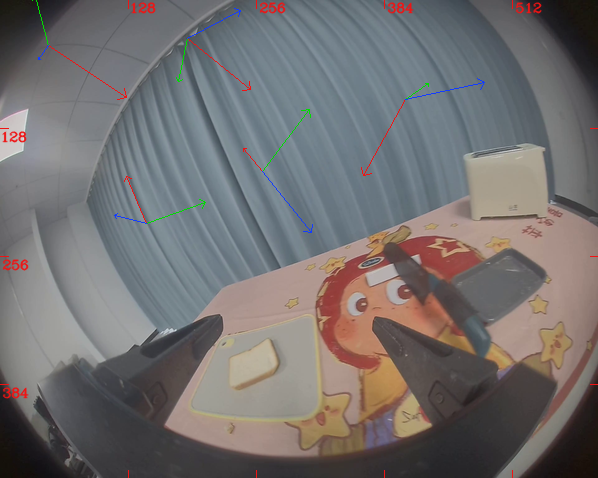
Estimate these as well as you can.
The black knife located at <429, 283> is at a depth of 17.8 cm.
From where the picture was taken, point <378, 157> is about 83.1 cm away.
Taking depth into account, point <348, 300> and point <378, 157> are 88.0 cm apart.
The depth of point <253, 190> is 100.1 cm.
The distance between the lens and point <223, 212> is 109.7 cm.
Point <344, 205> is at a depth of 97.1 cm.
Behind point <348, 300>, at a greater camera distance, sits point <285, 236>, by 80.5 cm.
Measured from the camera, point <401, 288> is 26.2 cm away.
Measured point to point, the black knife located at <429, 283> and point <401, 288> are 9.0 cm apart.
